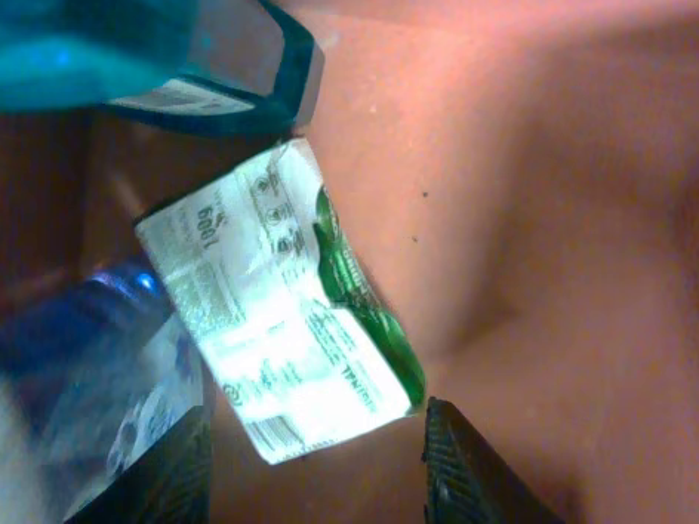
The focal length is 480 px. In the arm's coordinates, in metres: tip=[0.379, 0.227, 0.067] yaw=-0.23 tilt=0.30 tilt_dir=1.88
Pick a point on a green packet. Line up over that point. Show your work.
Green packet: at (293, 326)
Going straight down, the gripper lands at: (322, 360)
Offset right in the picture ≈ -0.008 m
Offset up in the picture ≈ 0.009 m
Picture right, in the arm's axes = (cos(yaw), sin(yaw)) = (cos(-0.23), sin(-0.23)) = (0.974, -0.228)
Picture up, in the arm's axes = (-sin(yaw), cos(yaw)) = (0.228, 0.974)
Move = offset right × picture right + offset up × picture up = -0.008 × (0.974, -0.228) + 0.009 × (0.228, 0.974) = (-0.006, 0.011) m
Goal = tip + move = (0.379, 0.227) + (-0.006, 0.011) = (0.373, 0.238) m
Distance to move = √((-0.006)² + 0.011²) = 0.013 m
Lined up to begin with (within 0.02 m)? 0.013 < 0.02, so yes
